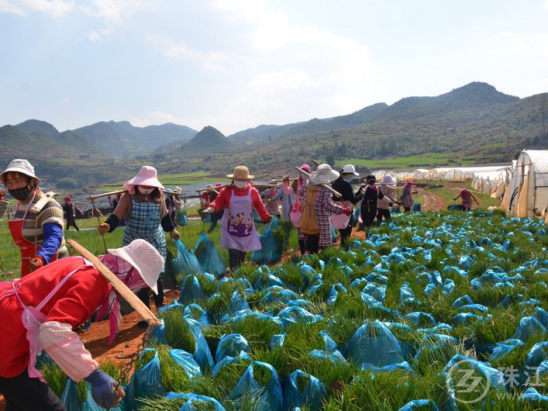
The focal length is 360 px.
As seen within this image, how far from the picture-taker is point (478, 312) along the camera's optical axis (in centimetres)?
264

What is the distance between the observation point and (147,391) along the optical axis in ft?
5.90

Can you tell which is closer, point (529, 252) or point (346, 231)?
point (529, 252)

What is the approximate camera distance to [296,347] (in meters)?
1.99

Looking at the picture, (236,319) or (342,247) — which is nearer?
(236,319)

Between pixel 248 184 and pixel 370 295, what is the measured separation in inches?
115

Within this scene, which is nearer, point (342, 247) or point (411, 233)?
point (342, 247)

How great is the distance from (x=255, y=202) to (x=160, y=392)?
12.6 feet

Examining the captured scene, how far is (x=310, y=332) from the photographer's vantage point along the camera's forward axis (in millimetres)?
2179

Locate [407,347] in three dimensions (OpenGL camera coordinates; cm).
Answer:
(78, -84, -211)

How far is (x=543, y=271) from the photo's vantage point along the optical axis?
3.79 m

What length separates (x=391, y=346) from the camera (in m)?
2.06

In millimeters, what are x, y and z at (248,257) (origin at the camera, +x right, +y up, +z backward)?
(-518, -1044, -7242)

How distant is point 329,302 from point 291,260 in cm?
183

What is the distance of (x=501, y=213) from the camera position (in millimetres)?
11980

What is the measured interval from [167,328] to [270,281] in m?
1.38

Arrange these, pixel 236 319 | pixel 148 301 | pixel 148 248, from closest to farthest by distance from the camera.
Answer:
pixel 148 248 → pixel 236 319 → pixel 148 301

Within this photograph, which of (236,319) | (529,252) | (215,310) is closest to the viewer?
(236,319)

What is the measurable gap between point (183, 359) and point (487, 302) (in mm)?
2542

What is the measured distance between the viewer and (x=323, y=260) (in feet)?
15.2

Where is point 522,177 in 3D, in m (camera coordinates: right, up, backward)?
(9.51, 1.08, -13.78)

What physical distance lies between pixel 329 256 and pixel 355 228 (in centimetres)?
732

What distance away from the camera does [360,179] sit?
60.0 metres
